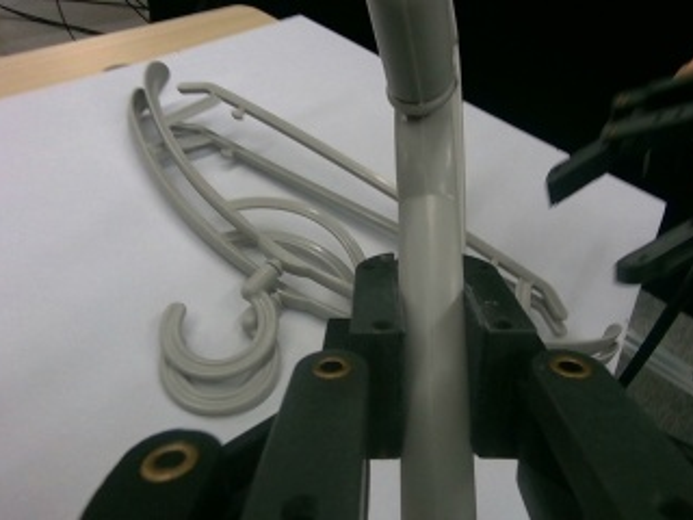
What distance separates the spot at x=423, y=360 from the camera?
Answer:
Depth: 8.7 centimeters.
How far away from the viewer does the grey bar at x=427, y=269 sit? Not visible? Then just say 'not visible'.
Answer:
Approximately 9.6 centimeters.
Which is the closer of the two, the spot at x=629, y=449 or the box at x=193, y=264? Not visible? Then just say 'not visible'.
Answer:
not visible
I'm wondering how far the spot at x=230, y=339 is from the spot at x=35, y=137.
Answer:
Estimated: 23.0 centimeters.
